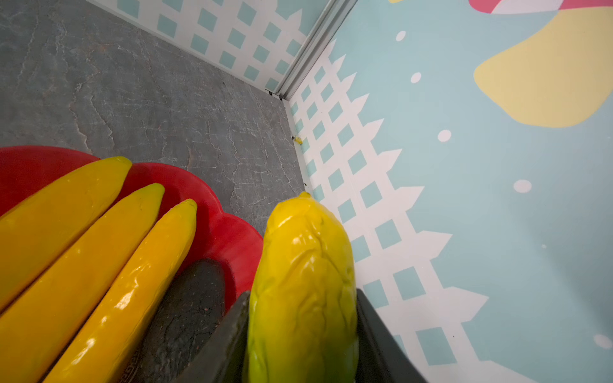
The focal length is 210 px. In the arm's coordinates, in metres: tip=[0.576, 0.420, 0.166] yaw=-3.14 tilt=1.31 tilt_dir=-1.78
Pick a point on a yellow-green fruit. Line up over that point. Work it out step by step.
Yellow-green fruit: at (303, 317)
Where the gripper would land: (298, 305)
Gap right in the image ≈ -0.015 m, ignoring height (the point only appears right of the landing spot because of the viewpoint)
Gap up in the image ≈ -0.010 m
Image right, in the arm's axes = (cos(yaw), sin(yaw)) = (cos(-3.14), sin(-3.14)) = (-1.000, -0.002)
Image up, in the arm's axes = (-sin(yaw), cos(yaw)) = (0.002, -1.000)
Move = gap right × image right + gap up × image up = -0.015 × (-1.000, -0.002) + (-0.010) × (0.002, -1.000) = (0.015, 0.010) m
New position = tip + move = (0.576, 0.420) + (0.015, 0.010) = (0.591, 0.430) m
Distance to move = √(0.015² + 0.010²) = 0.018 m
Lined up before the move (within 0.02 m)? 0.018 < 0.02, so yes
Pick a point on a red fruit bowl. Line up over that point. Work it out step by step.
Red fruit bowl: at (226, 240)
Where the gripper would land: (298, 305)
Gap right in the image ≈ -0.004 m
Gap up in the image ≈ 0.078 m
Image right, in the arm's axes = (cos(yaw), sin(yaw)) = (cos(-3.14), sin(-3.14)) = (-1.000, -0.002)
Image up, in the arm's axes = (-sin(yaw), cos(yaw)) = (0.002, -1.000)
Move = gap right × image right + gap up × image up = -0.004 × (-1.000, -0.002) + 0.078 × (0.002, -1.000) = (0.004, -0.078) m
New position = tip + move = (0.576, 0.420) + (0.004, -0.078) = (0.580, 0.342) m
Distance to move = √(0.004² + (-0.078)²) = 0.078 m
Lined up before the move (within 0.02 m)? 0.078 ≥ 0.02, so no
